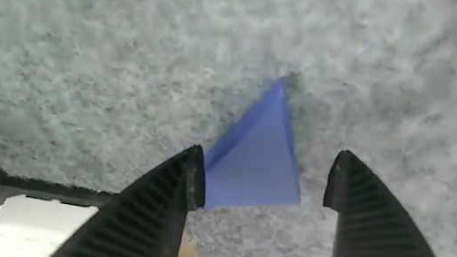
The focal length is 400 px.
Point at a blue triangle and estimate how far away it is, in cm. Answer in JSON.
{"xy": [256, 164], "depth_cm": 12.2}
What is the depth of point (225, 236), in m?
0.162
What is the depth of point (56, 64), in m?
0.121
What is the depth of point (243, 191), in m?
0.129
